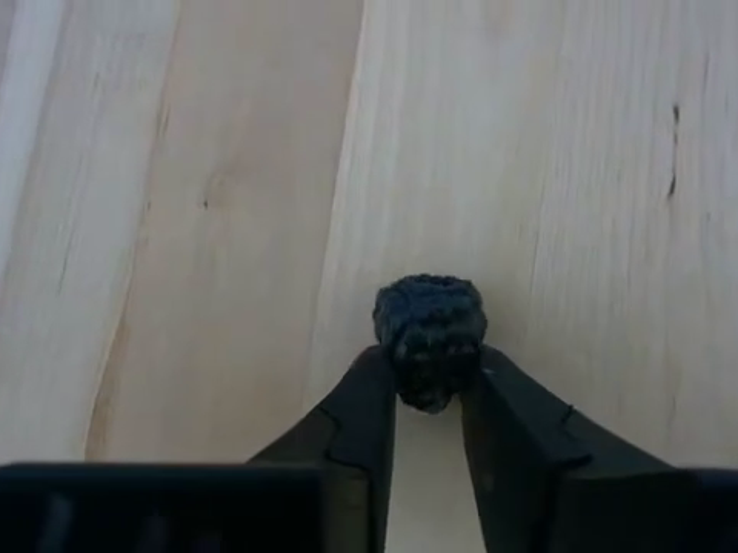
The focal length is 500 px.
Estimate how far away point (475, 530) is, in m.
0.104
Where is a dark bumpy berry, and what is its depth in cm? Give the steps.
Location: (429, 326)
Edge pixels: (411, 275), (458, 392)
Size in pixels = √((458 − 411)² + (392 − 275)²) = 126 px
Real size ≈ 2.3 cm
Distance from the camera = focal length × real size / size in pixels = 500 × 2.3 / 126 = 9.1 cm
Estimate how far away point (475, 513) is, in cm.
10.4
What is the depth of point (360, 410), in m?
0.073
